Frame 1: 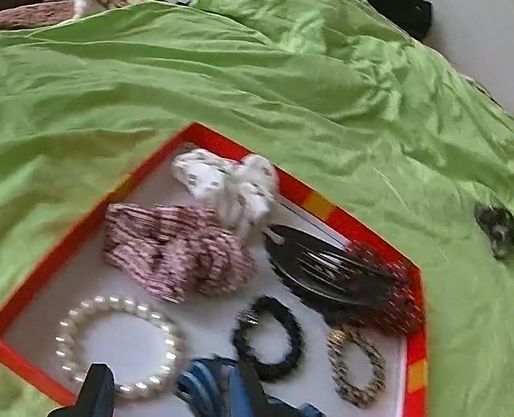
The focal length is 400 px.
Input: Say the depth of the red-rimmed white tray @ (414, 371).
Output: Somewhere near 279 millimetres.
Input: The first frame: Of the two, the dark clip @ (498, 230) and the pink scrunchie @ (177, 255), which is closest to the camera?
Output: The pink scrunchie is closer to the camera.
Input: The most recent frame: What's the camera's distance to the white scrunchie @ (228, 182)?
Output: 284 millimetres or so.
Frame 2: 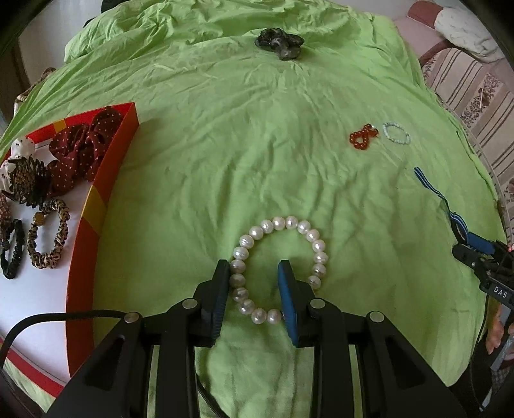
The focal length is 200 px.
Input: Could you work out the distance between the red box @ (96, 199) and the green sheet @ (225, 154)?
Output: 110 millimetres
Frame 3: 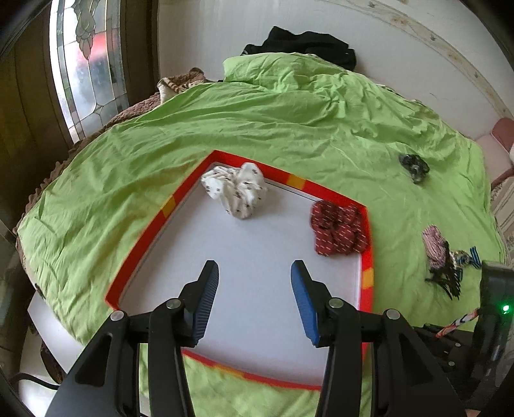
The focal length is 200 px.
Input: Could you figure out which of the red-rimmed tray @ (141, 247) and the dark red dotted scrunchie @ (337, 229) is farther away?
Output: The dark red dotted scrunchie, it's more distant.
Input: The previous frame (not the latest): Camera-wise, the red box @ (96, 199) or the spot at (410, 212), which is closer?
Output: The nearer one is the red box @ (96, 199).
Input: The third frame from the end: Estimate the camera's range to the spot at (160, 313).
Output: About 220 millimetres from the camera.
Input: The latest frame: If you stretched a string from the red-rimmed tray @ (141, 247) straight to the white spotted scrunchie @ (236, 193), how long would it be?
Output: Just about 130 millimetres.
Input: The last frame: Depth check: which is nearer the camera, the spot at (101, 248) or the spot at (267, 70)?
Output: Going with the spot at (101, 248).
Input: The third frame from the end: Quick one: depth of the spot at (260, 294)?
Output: About 272 millimetres.
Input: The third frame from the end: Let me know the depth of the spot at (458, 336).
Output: About 370 millimetres.
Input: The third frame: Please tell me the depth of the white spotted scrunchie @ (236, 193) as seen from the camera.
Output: Its depth is about 239 millimetres.
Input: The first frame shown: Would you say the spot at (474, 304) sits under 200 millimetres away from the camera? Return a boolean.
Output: false
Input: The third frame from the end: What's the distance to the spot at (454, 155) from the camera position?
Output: About 636 millimetres.
